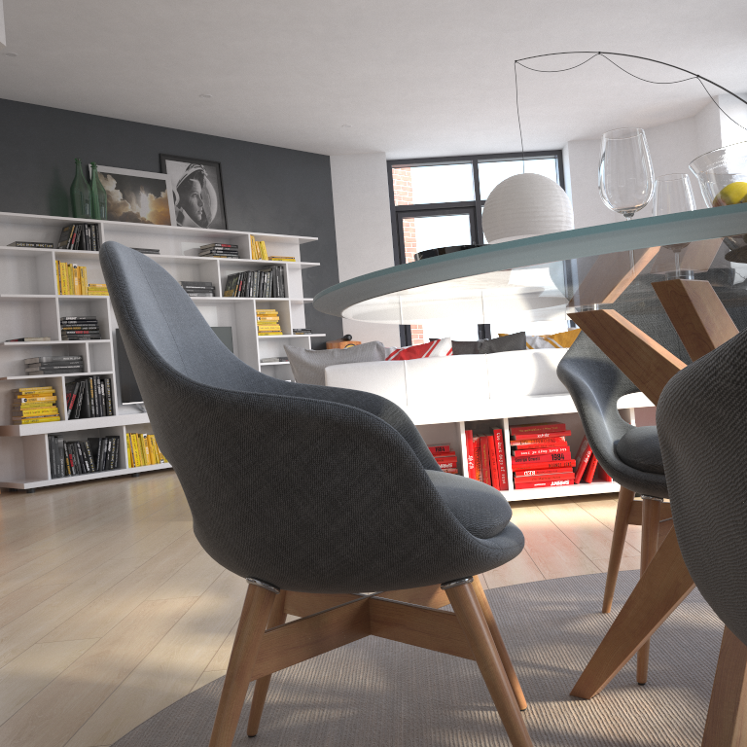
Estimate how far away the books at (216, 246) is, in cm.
782.2
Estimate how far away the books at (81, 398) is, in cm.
679.3
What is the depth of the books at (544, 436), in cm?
412.0
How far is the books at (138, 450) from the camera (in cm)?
697.3
